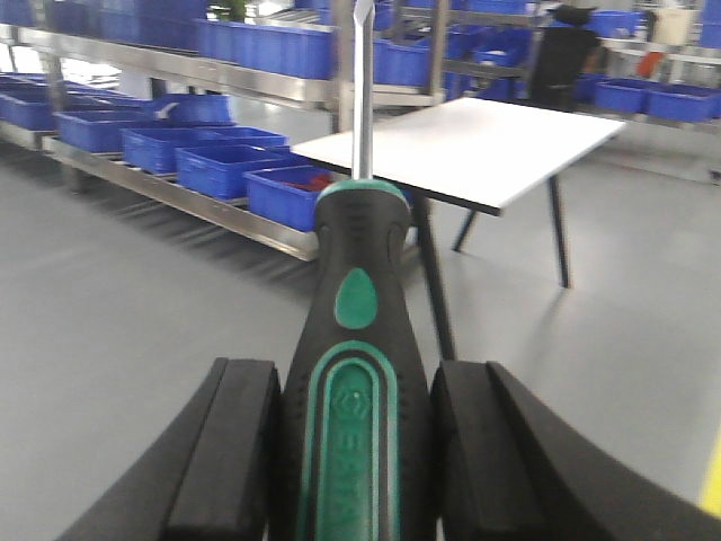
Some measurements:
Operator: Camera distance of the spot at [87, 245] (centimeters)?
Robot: 264.4 centimeters
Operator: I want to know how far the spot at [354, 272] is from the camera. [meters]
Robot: 0.119 meters
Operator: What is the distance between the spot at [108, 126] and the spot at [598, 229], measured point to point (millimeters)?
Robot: 2578 millimeters
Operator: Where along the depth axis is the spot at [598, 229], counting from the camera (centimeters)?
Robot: 303.1 centimeters
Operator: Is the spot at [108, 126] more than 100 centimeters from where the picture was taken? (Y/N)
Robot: Y
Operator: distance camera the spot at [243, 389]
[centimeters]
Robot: 9.9 centimeters
